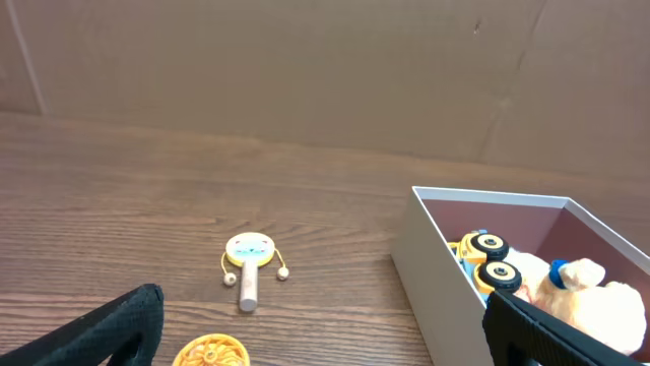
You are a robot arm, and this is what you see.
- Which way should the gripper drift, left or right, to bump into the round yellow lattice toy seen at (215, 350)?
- left
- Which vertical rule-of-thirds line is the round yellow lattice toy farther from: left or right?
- right
